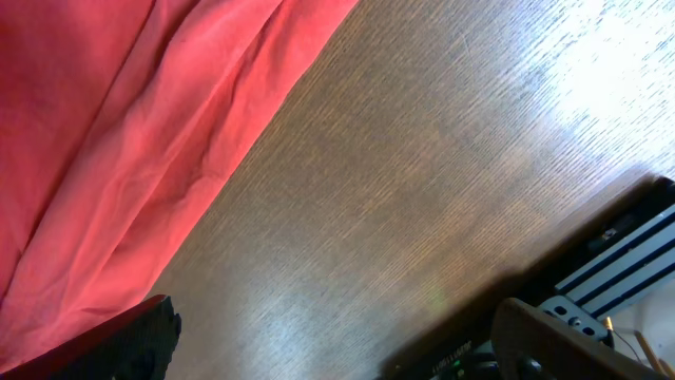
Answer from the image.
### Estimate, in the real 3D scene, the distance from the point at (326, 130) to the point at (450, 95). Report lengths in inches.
3.1

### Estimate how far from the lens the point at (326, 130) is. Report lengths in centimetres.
22.0

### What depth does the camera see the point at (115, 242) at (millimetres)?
245

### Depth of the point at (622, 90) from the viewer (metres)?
0.205

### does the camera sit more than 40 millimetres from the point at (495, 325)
yes

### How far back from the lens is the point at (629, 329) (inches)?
11.2

